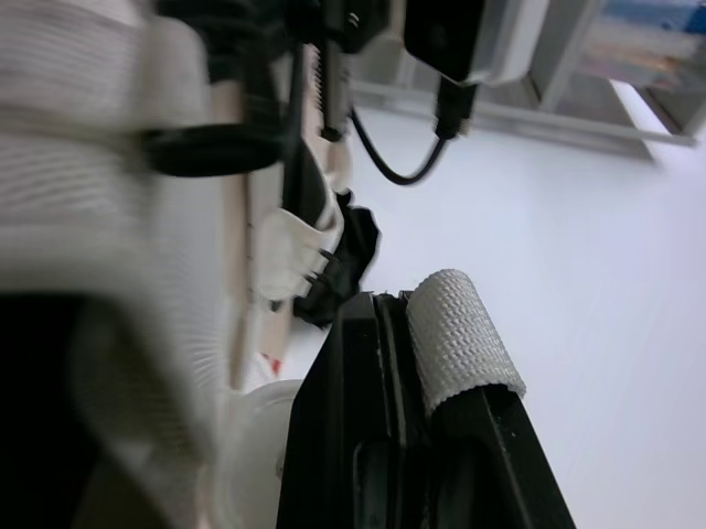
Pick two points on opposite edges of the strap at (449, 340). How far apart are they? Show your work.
Physical size ≈ 1.3 cm
Endpoints: (414, 348), (496, 331)
Apparent size = √((496 − 414)² + (348 − 331)²) = 84 px
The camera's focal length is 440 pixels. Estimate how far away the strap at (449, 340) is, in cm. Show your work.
Depth = focal length × physical size / apparent size = 440 × 1.3 / 84 = 6.8 cm
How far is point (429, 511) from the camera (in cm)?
6.1
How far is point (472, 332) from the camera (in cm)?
6.5
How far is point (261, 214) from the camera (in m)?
0.317
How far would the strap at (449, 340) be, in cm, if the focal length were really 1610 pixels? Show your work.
Depth = focal length × physical size / apparent size = 1610 × 1.3 / 84 = 24.9 cm
